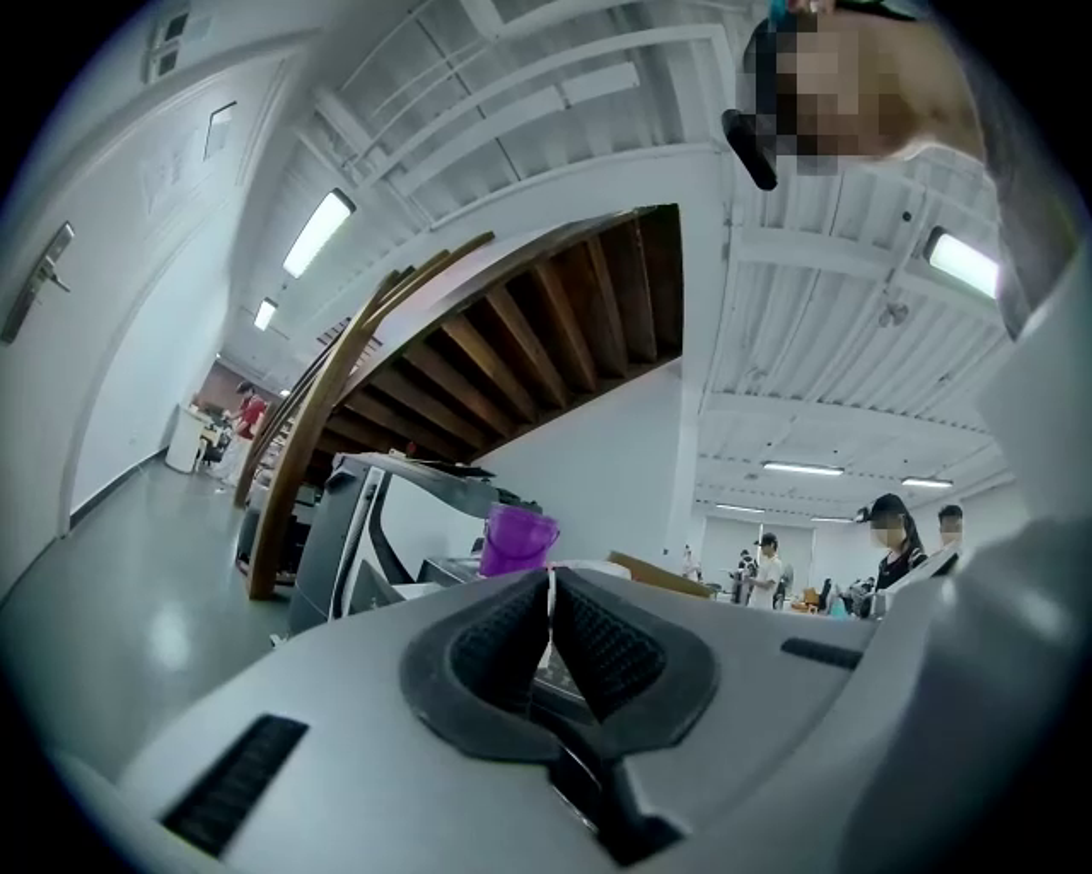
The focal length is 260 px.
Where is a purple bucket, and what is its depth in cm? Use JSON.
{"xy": [521, 535], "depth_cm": 50.6}
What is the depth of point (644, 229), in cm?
112.5
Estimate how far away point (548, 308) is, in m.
1.346
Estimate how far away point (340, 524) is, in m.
0.741
